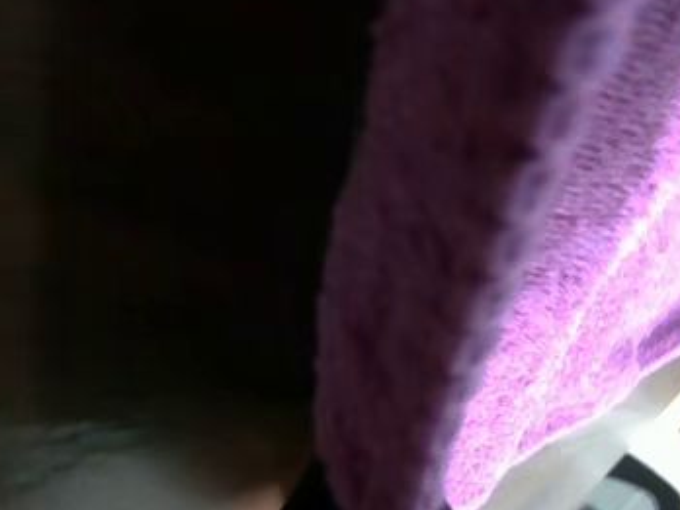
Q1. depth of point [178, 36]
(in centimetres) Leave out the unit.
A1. 3.8

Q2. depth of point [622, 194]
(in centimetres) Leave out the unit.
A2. 9.1

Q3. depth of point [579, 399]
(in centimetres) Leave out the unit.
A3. 18.4

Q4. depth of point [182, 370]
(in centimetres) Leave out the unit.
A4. 5.9

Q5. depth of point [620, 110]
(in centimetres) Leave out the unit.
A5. 7.9

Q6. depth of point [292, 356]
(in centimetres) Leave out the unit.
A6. 7.1

